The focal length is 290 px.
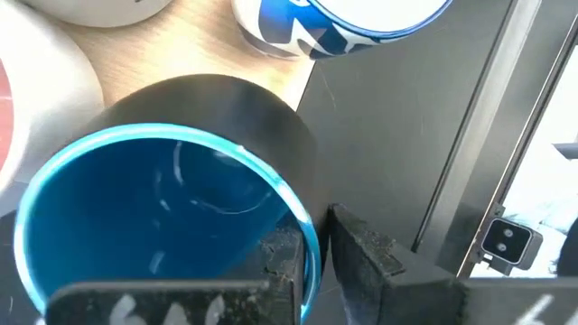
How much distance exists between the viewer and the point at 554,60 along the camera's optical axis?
36.3 centimetres

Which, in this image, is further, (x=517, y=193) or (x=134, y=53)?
(x=517, y=193)

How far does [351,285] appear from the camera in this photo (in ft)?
0.264

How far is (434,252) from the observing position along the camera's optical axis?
0.350 metres

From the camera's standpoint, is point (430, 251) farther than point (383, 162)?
Yes

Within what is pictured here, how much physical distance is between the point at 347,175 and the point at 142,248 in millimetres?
196

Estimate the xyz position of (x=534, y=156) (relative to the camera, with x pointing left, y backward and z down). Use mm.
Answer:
(-322, -384, -11)

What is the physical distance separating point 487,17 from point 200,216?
1.181ft

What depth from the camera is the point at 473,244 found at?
350mm

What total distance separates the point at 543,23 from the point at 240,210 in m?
0.423

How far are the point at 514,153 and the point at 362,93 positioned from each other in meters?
0.242

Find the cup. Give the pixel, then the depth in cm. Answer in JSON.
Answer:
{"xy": [212, 212], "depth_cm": 16.9}

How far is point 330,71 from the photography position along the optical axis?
26.1 cm

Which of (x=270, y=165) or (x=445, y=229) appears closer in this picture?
(x=270, y=165)

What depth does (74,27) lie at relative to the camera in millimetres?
169

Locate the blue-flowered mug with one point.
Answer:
(334, 23)

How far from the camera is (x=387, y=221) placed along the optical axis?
314mm

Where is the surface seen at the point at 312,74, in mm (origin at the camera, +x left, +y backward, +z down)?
(-19, -255, -79)

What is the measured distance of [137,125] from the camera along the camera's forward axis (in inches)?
2.84
